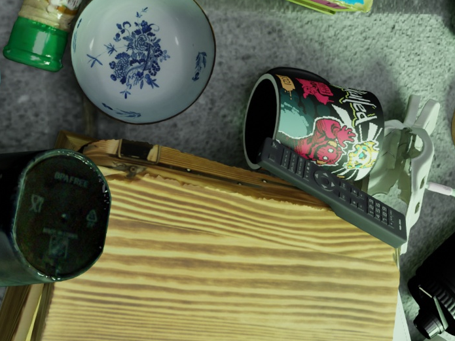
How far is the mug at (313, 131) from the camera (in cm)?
53.7
